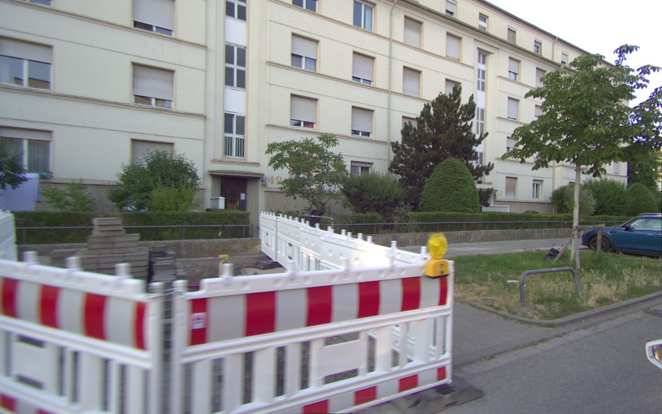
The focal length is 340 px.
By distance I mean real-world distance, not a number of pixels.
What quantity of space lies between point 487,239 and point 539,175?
18.8 m

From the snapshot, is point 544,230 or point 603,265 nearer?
point 603,265

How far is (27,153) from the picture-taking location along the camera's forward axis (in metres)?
12.7

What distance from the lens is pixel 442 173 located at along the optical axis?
642 inches

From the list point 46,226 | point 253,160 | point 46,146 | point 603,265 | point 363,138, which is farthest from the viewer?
point 363,138

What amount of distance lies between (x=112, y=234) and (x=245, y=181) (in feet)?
39.7

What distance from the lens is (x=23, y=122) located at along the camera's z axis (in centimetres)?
1222

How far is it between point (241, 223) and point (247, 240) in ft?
1.77

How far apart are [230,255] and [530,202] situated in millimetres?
27617

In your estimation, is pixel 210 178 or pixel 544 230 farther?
pixel 544 230

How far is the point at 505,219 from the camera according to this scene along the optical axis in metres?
15.7

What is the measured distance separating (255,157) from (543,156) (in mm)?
12325

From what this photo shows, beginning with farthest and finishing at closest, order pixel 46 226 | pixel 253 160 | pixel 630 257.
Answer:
1. pixel 253 160
2. pixel 630 257
3. pixel 46 226

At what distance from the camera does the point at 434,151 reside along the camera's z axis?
17373 millimetres

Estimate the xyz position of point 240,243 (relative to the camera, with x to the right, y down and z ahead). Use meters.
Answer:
(-2.53, 0.90, 9.26)

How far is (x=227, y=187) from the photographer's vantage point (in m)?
16.5

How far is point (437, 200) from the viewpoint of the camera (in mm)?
16018

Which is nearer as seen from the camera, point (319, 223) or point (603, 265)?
point (603, 265)

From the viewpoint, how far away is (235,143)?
53.8ft

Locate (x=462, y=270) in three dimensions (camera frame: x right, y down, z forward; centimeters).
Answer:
(292, 133, 768)

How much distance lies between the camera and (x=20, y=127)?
1226 centimetres

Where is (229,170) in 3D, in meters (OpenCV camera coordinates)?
(-4.83, -1.76, 15.76)

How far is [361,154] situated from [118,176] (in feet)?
40.0
